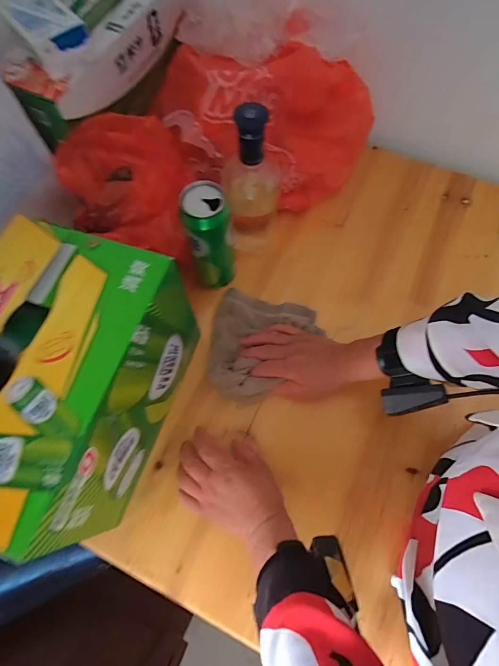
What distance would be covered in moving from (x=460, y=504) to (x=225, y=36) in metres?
0.578

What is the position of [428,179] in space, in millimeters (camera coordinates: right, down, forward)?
(315, -269, 632)

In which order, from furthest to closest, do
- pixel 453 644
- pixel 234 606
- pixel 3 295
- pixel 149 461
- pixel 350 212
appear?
pixel 350 212 > pixel 149 461 > pixel 234 606 > pixel 3 295 > pixel 453 644

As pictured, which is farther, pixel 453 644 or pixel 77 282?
pixel 77 282

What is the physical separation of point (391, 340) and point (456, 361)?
0.073 m

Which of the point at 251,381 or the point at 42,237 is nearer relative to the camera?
the point at 42,237

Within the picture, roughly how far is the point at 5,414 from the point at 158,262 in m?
0.184

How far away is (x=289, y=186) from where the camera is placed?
1.901 ft

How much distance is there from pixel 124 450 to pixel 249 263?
1.160 feet

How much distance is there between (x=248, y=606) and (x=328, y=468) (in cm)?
18.5

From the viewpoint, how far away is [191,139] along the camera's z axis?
1.661 ft

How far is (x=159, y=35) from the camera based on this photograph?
53.5 centimetres

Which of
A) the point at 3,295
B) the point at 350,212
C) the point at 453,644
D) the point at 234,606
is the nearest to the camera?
the point at 453,644

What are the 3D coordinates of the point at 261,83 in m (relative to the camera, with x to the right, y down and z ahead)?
(0.015, -0.314, 0.453)

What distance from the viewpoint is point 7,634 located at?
597mm

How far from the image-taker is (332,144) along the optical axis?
1.810ft

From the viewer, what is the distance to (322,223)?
614 millimetres

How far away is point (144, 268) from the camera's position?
0.348 meters

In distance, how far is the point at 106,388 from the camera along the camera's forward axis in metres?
0.311

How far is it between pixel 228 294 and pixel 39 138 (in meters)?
0.323

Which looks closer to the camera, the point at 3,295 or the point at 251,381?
the point at 3,295

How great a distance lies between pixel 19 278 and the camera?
325 millimetres

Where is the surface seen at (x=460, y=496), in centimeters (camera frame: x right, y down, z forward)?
(14.9, 11.5, 25.4)
